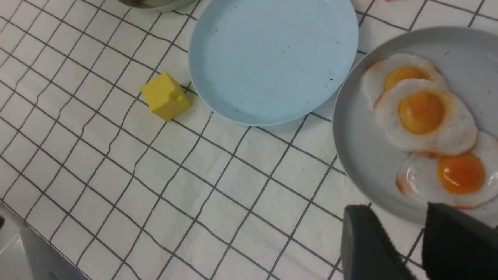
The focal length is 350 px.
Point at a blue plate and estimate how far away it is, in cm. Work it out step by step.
Pixel: (272, 51)
Edge pixels: (189, 63), (352, 63)
Size in pixels = 352 - 189 = 163 px
Actual size ~ 18.1 cm
Depth = focal length * actual size / size in pixels = 350 * 18.1 / 163 = 38.9 cm
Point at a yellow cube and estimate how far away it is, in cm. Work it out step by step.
Pixel: (166, 99)
Edge pixels: (153, 79), (177, 115)
Size in pixels = sqrt((177 - 153)**2 + (115 - 79)**2) = 43 px
Actual size ~ 4.7 cm
Depth = focal length * actual size / size in pixels = 350 * 4.7 / 43 = 38.3 cm
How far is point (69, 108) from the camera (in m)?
0.459
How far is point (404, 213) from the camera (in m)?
0.309
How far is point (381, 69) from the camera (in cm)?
34.6
